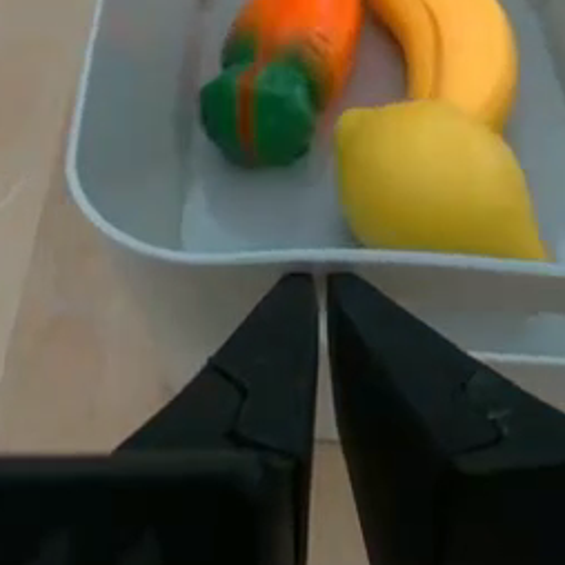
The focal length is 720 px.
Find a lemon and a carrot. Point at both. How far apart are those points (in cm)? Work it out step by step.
Lemon: pixel (434, 192), depth ≈ 16.8 cm
Carrot: pixel (290, 43), depth ≈ 20.7 cm
Gap in the image plane ≈ 5.3 cm
Depth gap = 20.7 − 16.8 = 3.9 cm
Straight-line distance = √(gap in the image plane² + depth gap²) = √(5.3² + 3.9²) = 6.6 cm
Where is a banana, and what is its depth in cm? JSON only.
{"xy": [434, 3], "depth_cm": 21.9}
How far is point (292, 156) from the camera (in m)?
0.210
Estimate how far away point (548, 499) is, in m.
0.044
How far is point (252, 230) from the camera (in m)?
0.205
